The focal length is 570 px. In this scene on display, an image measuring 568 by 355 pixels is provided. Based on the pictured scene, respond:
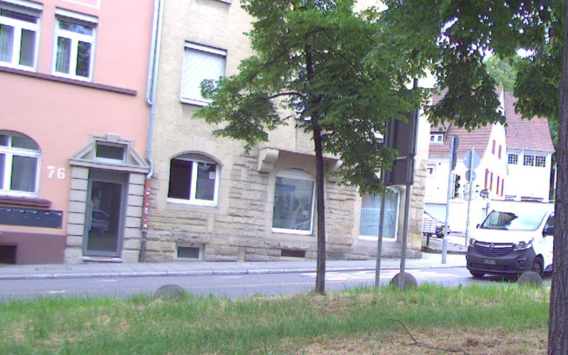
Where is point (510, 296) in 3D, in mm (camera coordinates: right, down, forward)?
(3455, 1739, 8211)

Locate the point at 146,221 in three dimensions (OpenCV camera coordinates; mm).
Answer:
(-3999, 1270, 17467)

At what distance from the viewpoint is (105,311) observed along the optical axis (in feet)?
21.8

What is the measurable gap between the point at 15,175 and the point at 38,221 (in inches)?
51.7

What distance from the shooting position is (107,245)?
17.3m

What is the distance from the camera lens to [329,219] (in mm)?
19719

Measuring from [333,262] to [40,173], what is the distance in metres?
8.49

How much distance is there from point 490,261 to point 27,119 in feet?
42.4

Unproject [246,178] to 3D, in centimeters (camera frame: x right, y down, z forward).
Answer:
(-116, 6, 1869)

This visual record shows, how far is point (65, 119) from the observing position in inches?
663

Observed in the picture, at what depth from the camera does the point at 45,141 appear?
54.6 feet

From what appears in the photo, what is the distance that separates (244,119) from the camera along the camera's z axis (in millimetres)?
8230

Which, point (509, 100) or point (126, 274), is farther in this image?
point (126, 274)

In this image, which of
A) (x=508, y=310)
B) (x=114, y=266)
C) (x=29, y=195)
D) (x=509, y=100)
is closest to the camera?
(x=509, y=100)

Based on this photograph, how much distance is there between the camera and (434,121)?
6122mm

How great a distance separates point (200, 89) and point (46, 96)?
32.9ft

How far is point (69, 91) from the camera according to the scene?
16.9 m

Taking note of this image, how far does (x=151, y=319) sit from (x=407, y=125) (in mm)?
5321

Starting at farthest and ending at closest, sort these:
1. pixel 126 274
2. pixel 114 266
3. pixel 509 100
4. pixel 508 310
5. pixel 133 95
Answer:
1. pixel 133 95
2. pixel 114 266
3. pixel 126 274
4. pixel 508 310
5. pixel 509 100

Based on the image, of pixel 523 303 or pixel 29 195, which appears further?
pixel 29 195

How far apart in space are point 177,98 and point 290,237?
5489mm

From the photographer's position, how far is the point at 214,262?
16.6m
